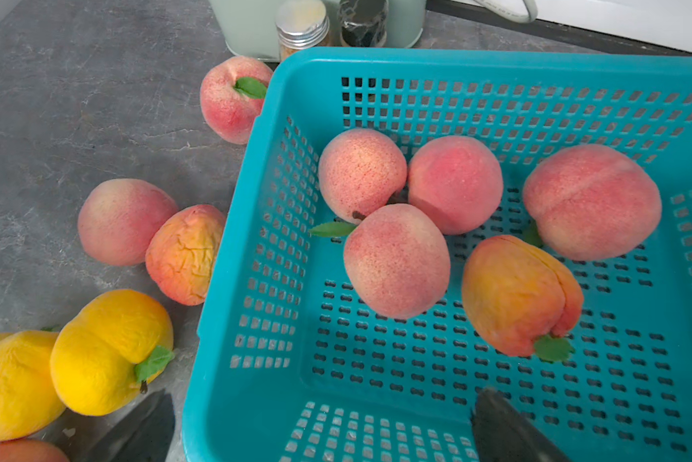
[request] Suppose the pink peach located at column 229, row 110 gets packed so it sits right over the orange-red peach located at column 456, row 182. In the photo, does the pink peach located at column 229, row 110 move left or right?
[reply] Right.
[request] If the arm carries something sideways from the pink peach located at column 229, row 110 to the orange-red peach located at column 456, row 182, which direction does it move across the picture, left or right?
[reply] Right.
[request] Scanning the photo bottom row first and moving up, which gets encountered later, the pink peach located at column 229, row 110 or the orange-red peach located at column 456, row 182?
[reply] The pink peach.
